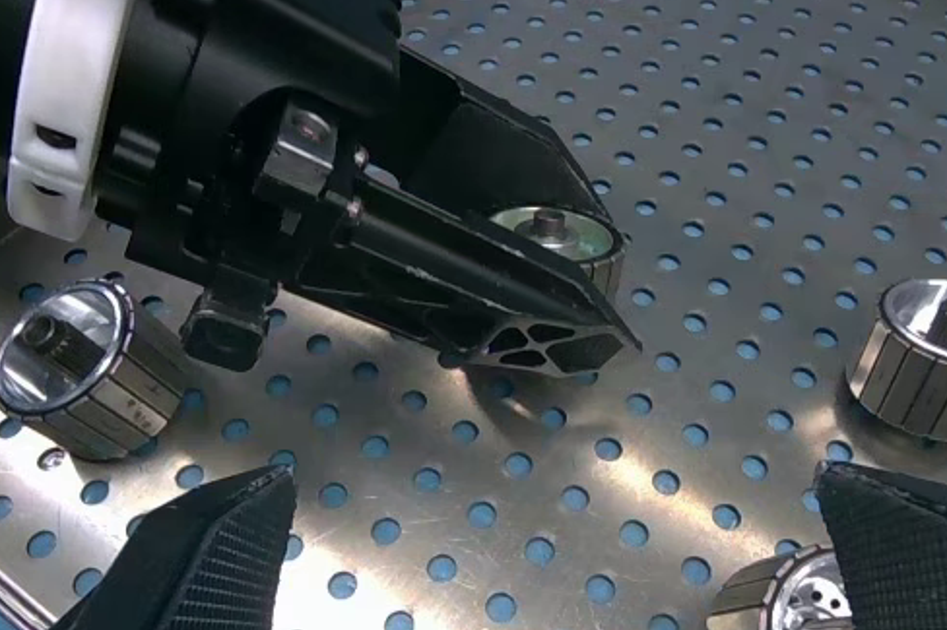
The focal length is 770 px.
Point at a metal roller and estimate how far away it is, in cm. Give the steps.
Position in the image: (88, 373)
Opposite edges: (19, 320), (168, 419)
Apparent span = √((168 - 19)² + (419 - 320)²) = 179 px
True span ≈ 4.0 cm
Distance = focal length × true span / apparent span = 770 × 4.0 / 179 = 17.2 cm
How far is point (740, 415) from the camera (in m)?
0.204
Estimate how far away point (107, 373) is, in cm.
17.1
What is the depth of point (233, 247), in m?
0.135
